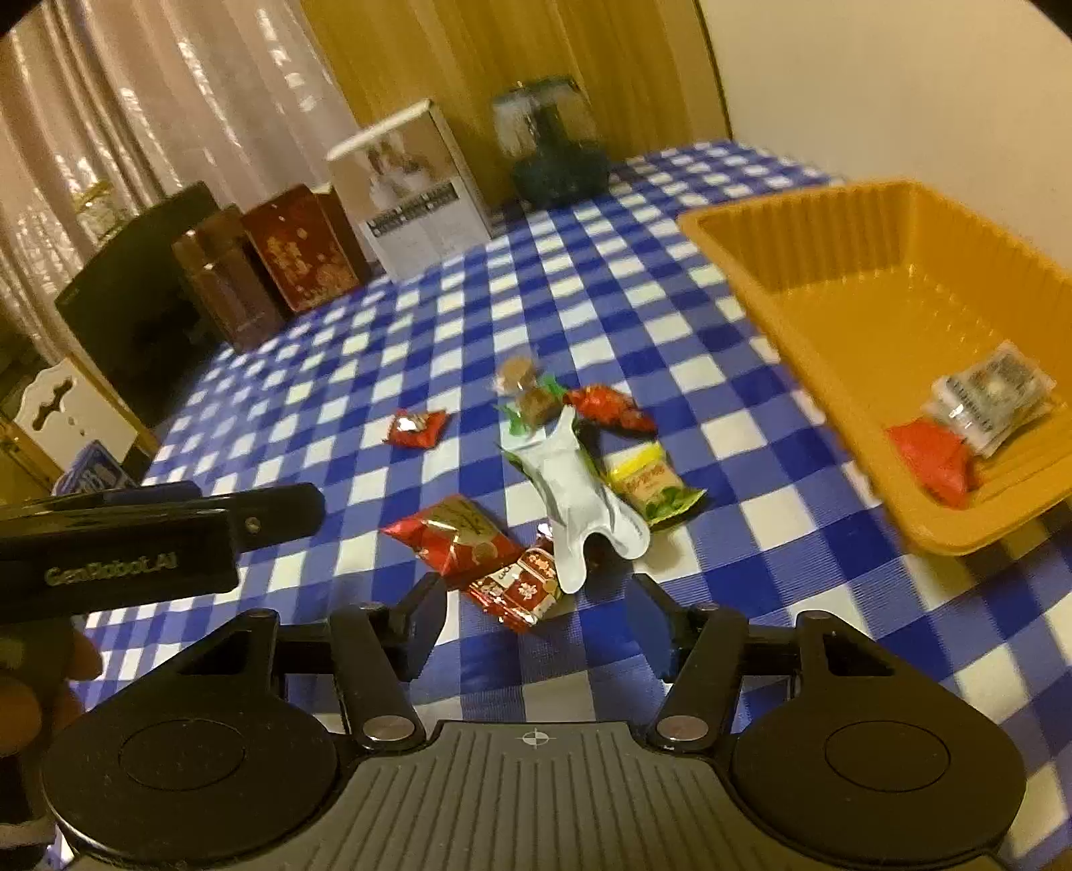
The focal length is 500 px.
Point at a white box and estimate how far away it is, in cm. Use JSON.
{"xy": [403, 183], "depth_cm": 49.2}
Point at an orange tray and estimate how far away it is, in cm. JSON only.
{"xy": [880, 289], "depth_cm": 28.2}
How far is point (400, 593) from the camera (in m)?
0.250
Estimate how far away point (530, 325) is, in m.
0.390
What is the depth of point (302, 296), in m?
0.599
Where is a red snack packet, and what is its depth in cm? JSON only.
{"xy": [452, 533], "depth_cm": 22.2}
